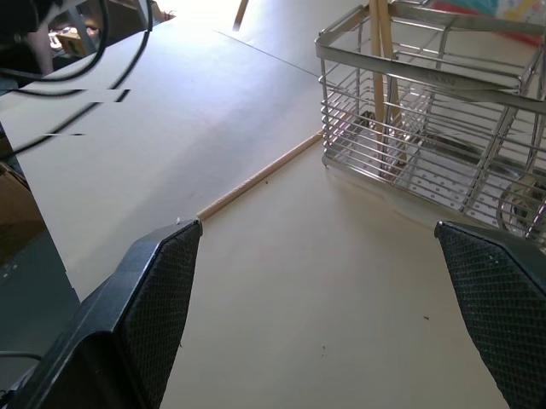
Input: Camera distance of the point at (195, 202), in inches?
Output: Approx. 14.4 inches
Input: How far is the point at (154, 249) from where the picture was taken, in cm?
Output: Approx. 7.3 centimetres
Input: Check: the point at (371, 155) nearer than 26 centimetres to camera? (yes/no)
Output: No
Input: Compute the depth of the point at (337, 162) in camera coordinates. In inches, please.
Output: Approx. 14.1 inches
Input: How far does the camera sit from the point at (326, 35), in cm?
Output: Approx. 26.1 centimetres
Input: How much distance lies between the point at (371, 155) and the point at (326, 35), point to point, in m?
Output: Approx. 0.139 metres
